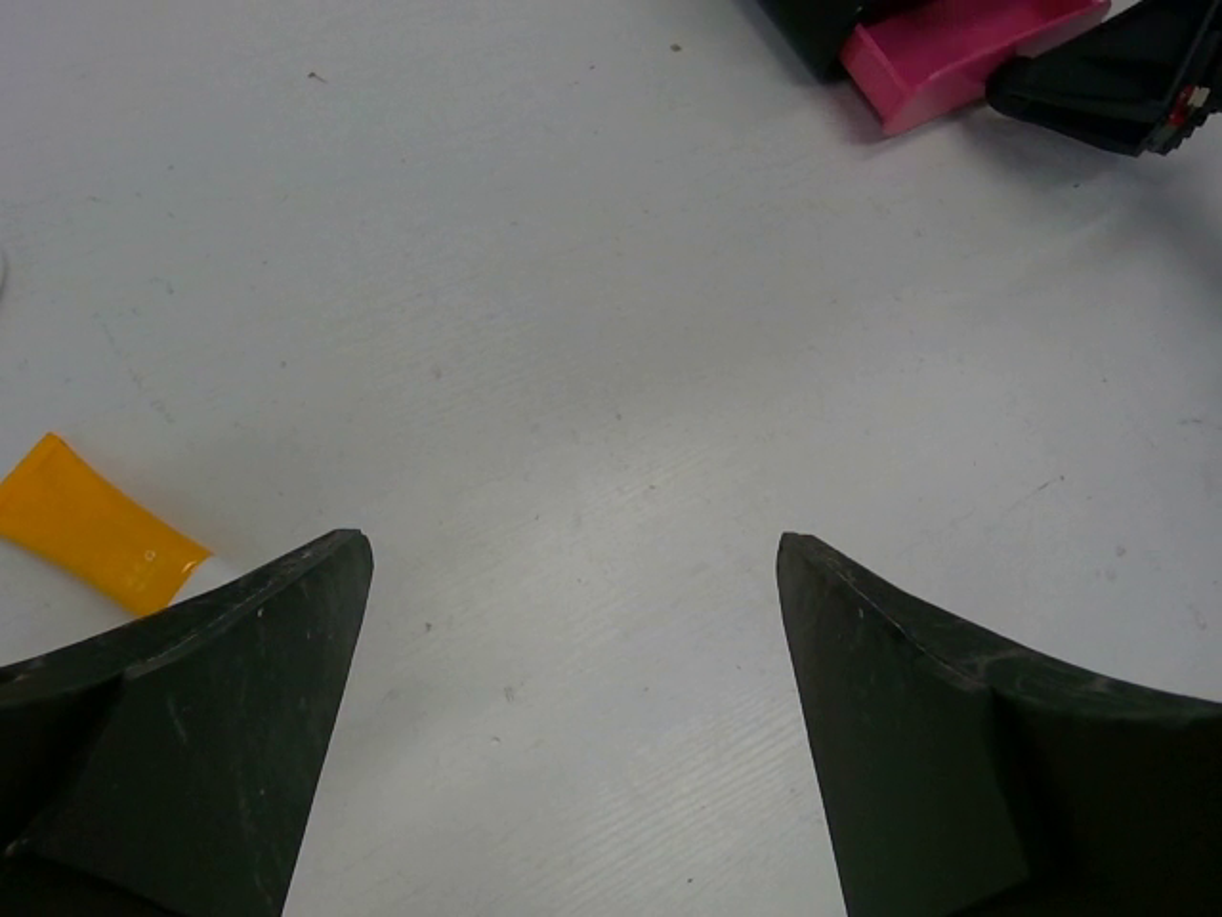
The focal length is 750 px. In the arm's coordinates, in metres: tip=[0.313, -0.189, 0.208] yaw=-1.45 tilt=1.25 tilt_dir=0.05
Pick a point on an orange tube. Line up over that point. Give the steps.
Orange tube: at (65, 514)
Where the gripper would land: (499, 654)
Error right in the image ≈ -0.177 m
Error up in the image ≈ 0.049 m
Image right, in the arm's axes = (cos(yaw), sin(yaw)) = (cos(-1.45), sin(-1.45)) = (0.121, -0.993)
Image up, in the arm's axes = (-sin(yaw), cos(yaw)) = (0.993, 0.121)
Move = error right * image right + error up * image up = -0.177 * (0.121, -0.993) + 0.049 * (0.993, 0.121) = (0.027, 0.182) m
Goal = tip + move = (0.313, -0.189) + (0.027, 0.182) = (0.340, -0.007) m
Distance to move = sqrt(0.027^2 + 0.182^2) = 0.184 m
Already lined up (within 0.02 m)? 0.184 >= 0.02, so no
